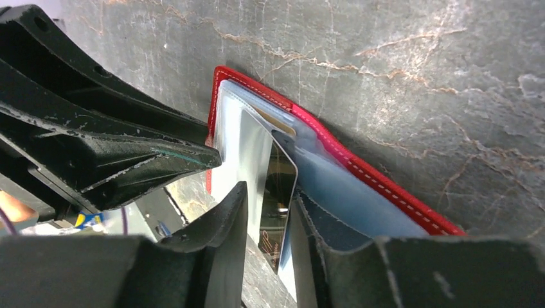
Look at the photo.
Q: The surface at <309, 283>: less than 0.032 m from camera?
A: no
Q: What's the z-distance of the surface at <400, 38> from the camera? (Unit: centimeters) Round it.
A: about 9 cm
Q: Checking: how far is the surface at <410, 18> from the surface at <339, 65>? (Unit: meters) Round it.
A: about 0.03 m
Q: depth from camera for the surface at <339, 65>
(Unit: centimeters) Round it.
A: about 11 cm
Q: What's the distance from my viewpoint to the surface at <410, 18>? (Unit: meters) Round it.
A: about 0.09 m
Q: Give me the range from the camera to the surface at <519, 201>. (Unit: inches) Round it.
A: about 3 in
